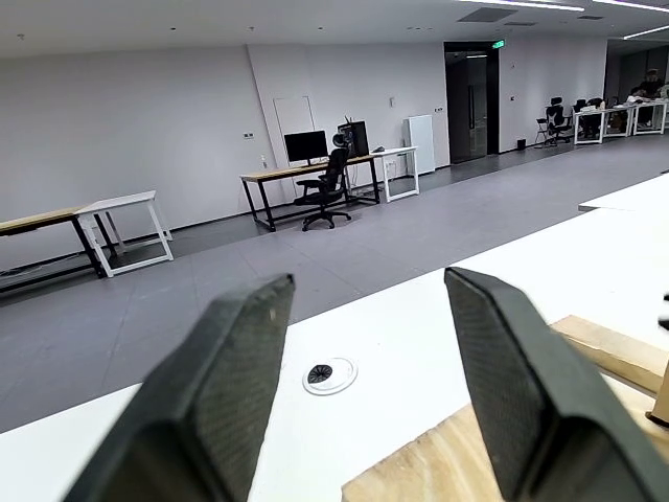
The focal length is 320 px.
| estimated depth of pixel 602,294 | 443 mm. |
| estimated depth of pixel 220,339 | 62 mm. |
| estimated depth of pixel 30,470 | 298 mm. |
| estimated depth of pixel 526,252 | 599 mm. |
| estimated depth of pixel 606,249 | 573 mm. |
